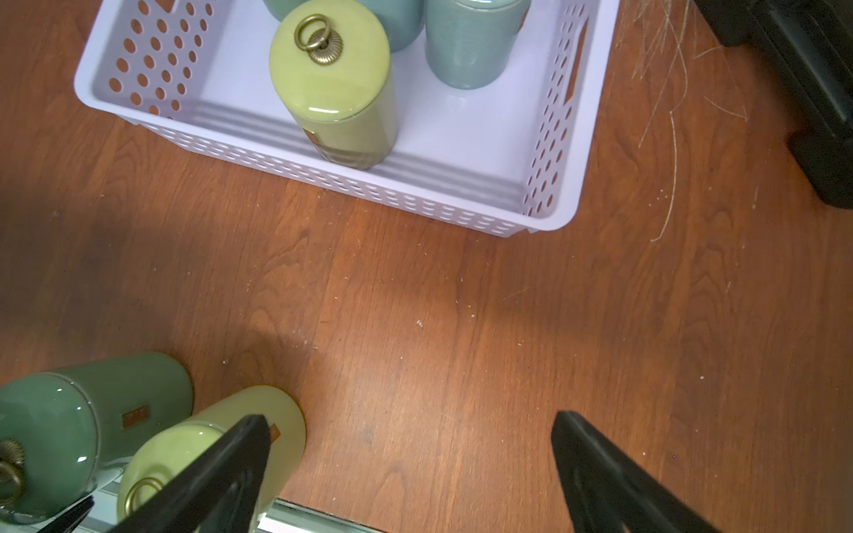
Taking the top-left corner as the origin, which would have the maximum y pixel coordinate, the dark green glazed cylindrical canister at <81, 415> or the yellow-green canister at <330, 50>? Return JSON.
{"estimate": "the dark green glazed cylindrical canister"}
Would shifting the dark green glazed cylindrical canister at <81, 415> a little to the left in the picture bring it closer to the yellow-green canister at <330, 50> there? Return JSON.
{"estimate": "no"}
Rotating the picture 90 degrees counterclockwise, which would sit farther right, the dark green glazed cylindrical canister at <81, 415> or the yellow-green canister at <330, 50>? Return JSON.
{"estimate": "the dark green glazed cylindrical canister"}
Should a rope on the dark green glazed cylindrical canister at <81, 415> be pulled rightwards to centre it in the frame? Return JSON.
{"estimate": "yes"}
